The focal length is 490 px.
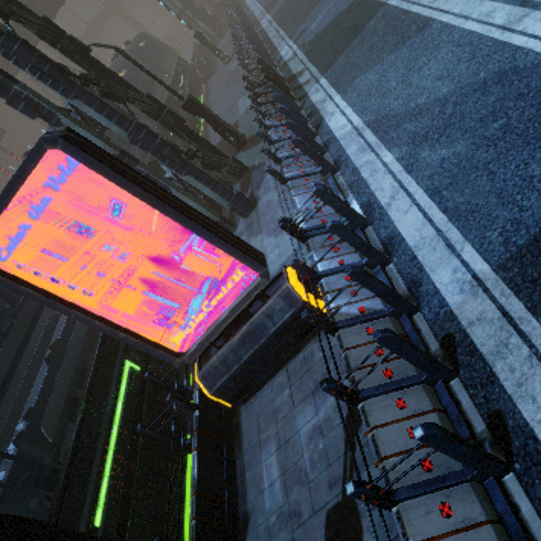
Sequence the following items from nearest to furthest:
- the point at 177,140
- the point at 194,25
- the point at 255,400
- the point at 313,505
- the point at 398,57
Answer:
1. the point at 313,505
2. the point at 255,400
3. the point at 398,57
4. the point at 177,140
5. the point at 194,25

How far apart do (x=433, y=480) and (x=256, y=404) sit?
4.40 m

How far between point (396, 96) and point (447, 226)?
4.52m

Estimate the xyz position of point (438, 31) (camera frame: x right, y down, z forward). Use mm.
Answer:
(3747, -5344, 10161)

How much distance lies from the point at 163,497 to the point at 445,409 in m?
5.38

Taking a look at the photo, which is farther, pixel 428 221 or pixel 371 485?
pixel 428 221

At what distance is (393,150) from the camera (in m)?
9.15

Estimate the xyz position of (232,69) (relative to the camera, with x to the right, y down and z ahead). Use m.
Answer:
(-2.08, -11.52, 27.39)

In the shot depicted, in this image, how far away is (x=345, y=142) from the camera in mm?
11036

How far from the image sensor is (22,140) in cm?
6081

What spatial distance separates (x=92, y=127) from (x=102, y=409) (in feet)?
24.3

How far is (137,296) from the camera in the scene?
11.7 meters

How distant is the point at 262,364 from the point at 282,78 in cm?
1242

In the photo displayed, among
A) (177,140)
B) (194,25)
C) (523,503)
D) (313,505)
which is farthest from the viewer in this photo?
(194,25)

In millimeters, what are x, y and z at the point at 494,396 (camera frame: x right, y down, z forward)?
(2396, 1336, 5064)

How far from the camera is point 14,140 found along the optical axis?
5967cm

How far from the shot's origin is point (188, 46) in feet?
237

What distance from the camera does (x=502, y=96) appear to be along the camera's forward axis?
732cm

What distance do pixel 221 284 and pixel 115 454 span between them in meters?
4.76

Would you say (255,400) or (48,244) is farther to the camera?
(48,244)

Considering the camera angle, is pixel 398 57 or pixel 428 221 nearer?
pixel 428 221

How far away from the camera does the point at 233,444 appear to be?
8.52 meters

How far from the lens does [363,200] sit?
9.12 m
